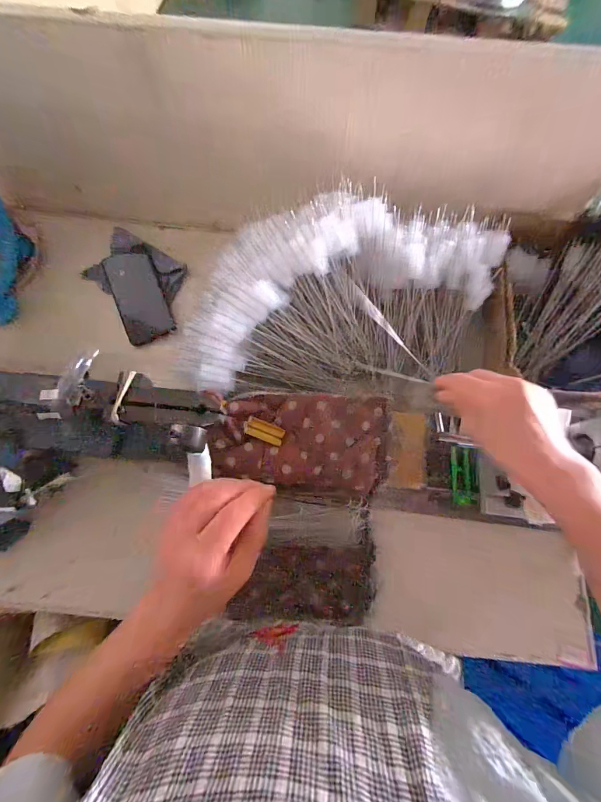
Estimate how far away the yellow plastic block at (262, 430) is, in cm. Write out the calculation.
Endpoints: (243, 423), (283, 439)
True size ≈ 5.5 cm
Size in the image = sqrt((283 - 243)^2 + (439 - 423)^2) = 43 px
Focal length ≈ 340 px
Depth = focal length * true size / size in the image = 340 * 5.5 / 43 = 43.5 cm
